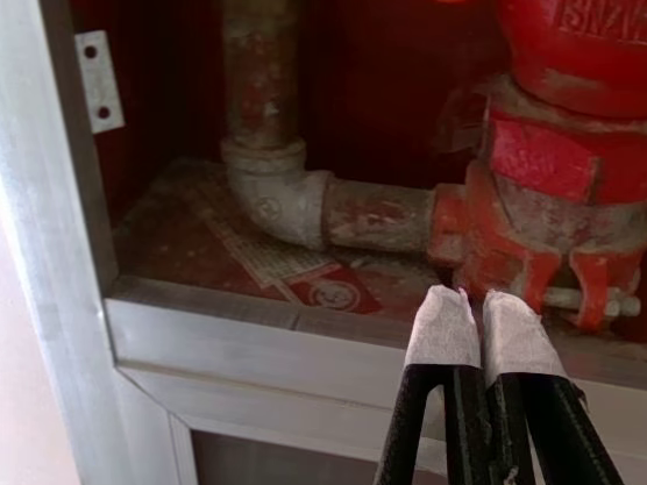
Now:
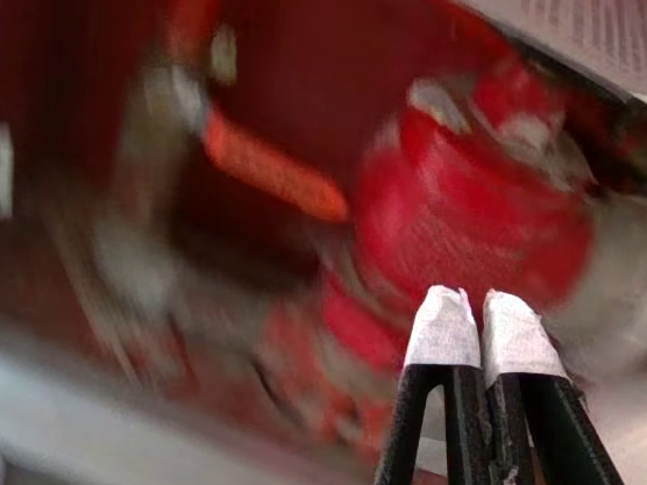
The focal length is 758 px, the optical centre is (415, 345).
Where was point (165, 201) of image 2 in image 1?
[288, 96]
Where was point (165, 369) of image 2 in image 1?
[335, 295]
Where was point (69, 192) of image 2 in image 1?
[202, 164]
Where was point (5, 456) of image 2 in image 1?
[194, 439]
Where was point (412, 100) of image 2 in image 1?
out of view
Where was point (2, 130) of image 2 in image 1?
[91, 21]
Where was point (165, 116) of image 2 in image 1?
out of view
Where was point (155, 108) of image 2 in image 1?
out of view
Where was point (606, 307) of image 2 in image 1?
out of view
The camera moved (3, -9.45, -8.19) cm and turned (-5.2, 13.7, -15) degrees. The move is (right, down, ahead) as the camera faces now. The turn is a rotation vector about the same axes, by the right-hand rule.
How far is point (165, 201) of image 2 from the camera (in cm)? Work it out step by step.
In image 1: (288, 96)
Lens distortion: small
Without the rotation = (288, 96) rotated by (5.2, -13.7, 15) degrees = (171, -53)
Parallax in y = -53 − 201 = -254 px
Pixels from centre = -53 − 345 = -398 px
Depth = (focal length × move down − pixels from centre × move ahead) / parallax = (758 × (-9.45) − (-398) × (-8.19)) / (-254) = (-7163.1 − 3259.62) / (-254) = -10422.72 / (-254) = 41.0 cm
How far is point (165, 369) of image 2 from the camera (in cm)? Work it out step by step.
In image 1: (335, 295)
Lens distortion: small
Without the rotation = (335, 295) rotated by (5.2, -13.7, 15) degrees = (170, 176)
Parallax in y = 176 − 369 = -193 px
Pixels from centre = 176 − 345 = -169 px
Depth = (focal length × move down − pixels from centre × move ahead) / parallax = (758 × (-9.45) − (-169) × (-8.19)) / (-193) = (-7163.1 − 1384.11) / (-193) = -8547.21 / (-193) = 44.3 cm
